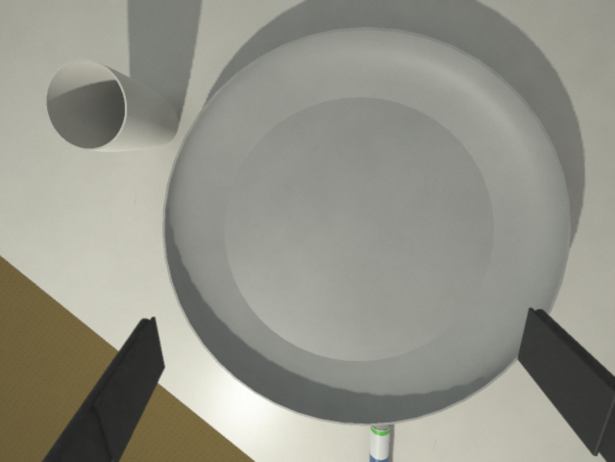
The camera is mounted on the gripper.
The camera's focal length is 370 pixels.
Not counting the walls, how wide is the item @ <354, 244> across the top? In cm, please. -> Approx. 25 centimeters
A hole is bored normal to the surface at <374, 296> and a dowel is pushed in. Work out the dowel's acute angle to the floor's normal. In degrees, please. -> Approx. 0°
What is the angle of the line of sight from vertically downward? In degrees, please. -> Approx. 11°
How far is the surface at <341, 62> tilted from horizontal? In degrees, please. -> Approx. 29°
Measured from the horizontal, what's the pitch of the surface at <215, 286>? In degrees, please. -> Approx. 23°
